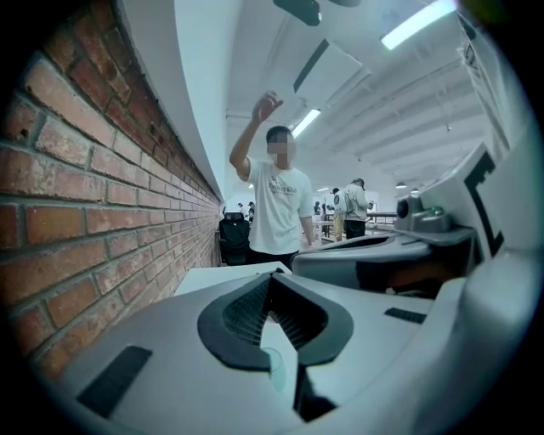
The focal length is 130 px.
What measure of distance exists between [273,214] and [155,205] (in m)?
0.613

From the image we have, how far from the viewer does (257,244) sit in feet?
2.733

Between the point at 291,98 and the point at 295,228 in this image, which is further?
the point at 291,98

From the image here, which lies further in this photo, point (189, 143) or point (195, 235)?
point (195, 235)

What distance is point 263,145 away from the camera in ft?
10.273

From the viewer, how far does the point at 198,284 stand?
520 millimetres

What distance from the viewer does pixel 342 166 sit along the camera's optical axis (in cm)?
395.7

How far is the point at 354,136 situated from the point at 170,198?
13.948 ft

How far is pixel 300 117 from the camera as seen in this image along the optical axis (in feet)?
6.728

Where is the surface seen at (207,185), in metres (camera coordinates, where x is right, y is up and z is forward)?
(-0.743, 0.352, 1.420)

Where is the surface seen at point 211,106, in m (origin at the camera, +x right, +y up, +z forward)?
(-0.330, 0.611, 0.552)

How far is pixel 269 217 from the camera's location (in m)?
0.802

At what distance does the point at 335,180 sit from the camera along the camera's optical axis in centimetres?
405.4

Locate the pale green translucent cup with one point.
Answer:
(274,374)

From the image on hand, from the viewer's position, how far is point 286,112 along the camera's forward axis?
6.422 ft

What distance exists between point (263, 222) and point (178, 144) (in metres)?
0.648

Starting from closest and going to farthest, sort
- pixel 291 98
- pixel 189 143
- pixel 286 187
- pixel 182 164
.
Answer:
pixel 189 143 → pixel 182 164 → pixel 286 187 → pixel 291 98

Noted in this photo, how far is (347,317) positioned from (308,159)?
4378 mm
